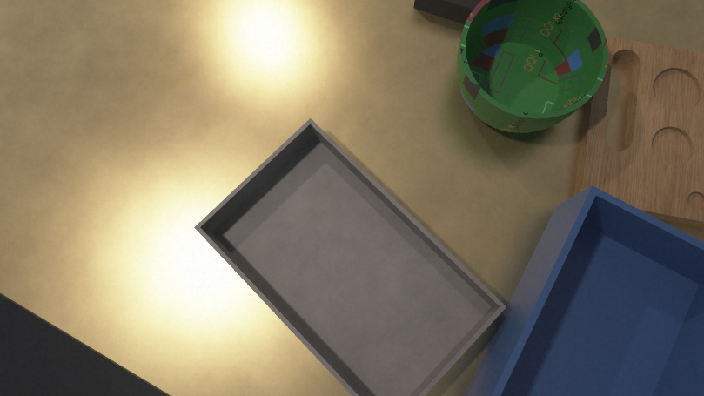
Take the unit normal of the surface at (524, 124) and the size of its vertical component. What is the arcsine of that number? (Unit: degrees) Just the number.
2
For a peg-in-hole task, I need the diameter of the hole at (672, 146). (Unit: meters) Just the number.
0.04
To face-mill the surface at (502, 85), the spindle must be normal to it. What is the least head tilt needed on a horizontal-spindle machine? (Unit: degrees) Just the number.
90
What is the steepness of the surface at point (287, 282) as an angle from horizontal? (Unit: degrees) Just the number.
0
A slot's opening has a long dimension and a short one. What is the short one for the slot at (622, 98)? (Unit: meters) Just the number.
0.03
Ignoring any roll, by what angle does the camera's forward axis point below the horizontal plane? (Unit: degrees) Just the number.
78
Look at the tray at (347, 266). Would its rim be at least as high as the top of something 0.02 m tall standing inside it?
Yes
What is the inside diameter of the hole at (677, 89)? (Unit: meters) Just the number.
0.05
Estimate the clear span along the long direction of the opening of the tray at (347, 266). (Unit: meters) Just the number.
0.24
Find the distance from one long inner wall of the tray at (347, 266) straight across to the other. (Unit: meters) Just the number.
0.14
